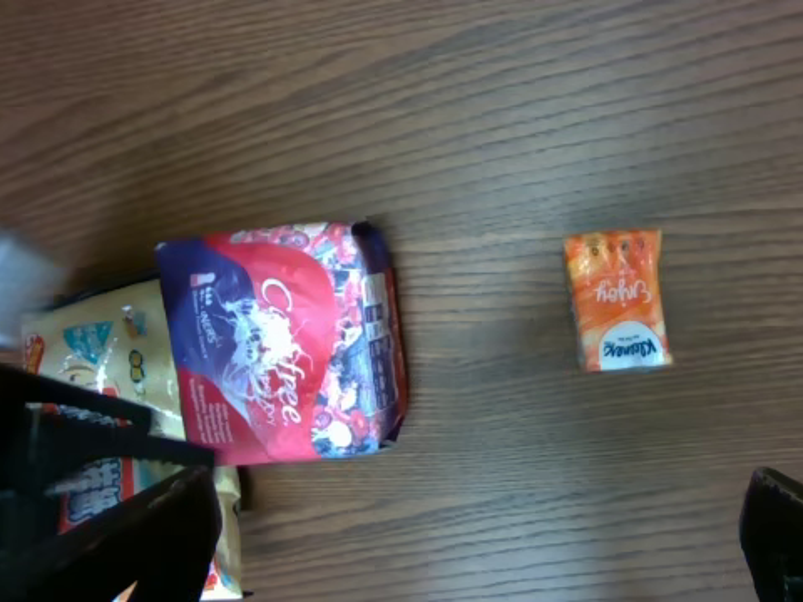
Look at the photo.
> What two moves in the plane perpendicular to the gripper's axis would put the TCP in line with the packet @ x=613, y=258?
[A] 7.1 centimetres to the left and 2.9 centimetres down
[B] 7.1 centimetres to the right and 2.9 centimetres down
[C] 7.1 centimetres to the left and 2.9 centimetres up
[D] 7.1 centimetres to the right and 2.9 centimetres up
B
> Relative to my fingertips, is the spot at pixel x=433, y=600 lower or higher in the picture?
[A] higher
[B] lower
B
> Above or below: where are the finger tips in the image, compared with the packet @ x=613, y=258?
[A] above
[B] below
B
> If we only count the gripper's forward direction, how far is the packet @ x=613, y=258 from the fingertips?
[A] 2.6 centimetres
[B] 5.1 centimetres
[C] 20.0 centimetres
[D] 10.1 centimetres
C
